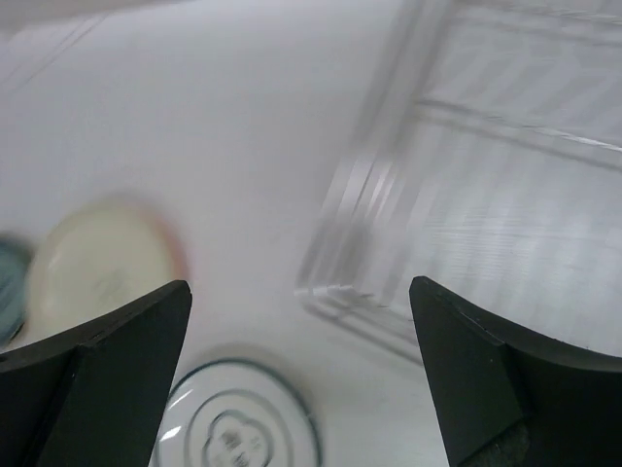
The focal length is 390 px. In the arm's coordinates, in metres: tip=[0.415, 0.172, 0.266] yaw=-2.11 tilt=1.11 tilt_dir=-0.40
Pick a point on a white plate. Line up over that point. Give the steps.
White plate: pixel (238, 428)
Spot straight below the gripper: (376, 306)
Gap right in the image ≈ -0.142 m
Gap up in the image ≈ -0.117 m
Image right, in the arm's axes = (cos(yaw), sin(yaw)) = (cos(-2.11), sin(-2.11)) = (-0.513, -0.858)
Image up, in the arm's axes = (-sin(yaw), cos(yaw)) = (0.858, -0.513)
Move = gap right × image right + gap up × image up = -0.142 × (-0.513, -0.858) + (-0.117) × (0.858, -0.513) = (-0.028, 0.182) m
Goal = tip + move = (0.415, 0.172) + (-0.028, 0.182) = (0.387, 0.354) m
Length of the move = √((-0.028)² + 0.182²) = 0.184 m
Already lined up (within 0.02 m)? 0.184 ≥ 0.02, so no
